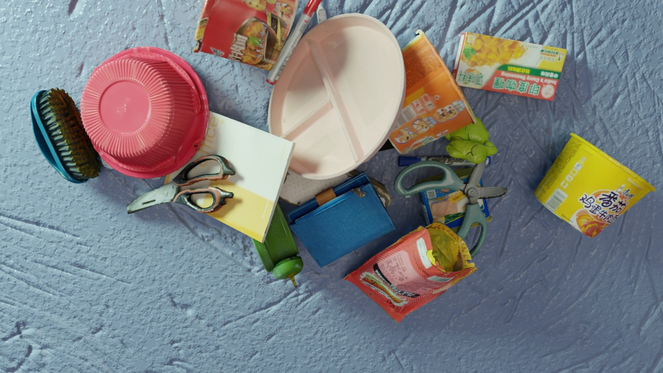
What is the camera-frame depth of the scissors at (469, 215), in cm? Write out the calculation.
Edge pixels: (399, 172), (483, 244)
Actual size across the view ≈ 16.6 cm
Apparent size = √((483 − 399)² + (244 − 172)²) = 111 px
Focal length ≈ 480 px
Depth = focal length × actual size / apparent size = 480 × 16.6 / 111 = 71.8 cm
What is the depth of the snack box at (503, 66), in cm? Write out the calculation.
Edge pixels: (456, 56), (560, 75)
Actual size across the view ≈ 15.8 cm
Apparent size = √((560 − 456)² + (75 − 56)²) = 106 px
Depth = focal length × actual size / apparent size = 480 × 15.8 / 106 = 71.5 cm
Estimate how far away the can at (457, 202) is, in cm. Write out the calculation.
Edge pixels: (424, 219), (486, 199)
Actual size across the view ≈ 10.3 cm
Apparent size = √((486 − 424)² + (219 − 199)²) = 65 px
Depth = focal length × actual size / apparent size = 480 × 10.3 / 65 = 76.1 cm
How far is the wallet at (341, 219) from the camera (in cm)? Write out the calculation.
Edge pixels: (300, 241), (381, 199)
Actual size across the view ≈ 13.4 cm
Apparent size = √((381 − 300)² + (241 − 199)²) = 91 px
Depth = focal length × actual size / apparent size = 480 × 13.4 / 91 = 70.7 cm
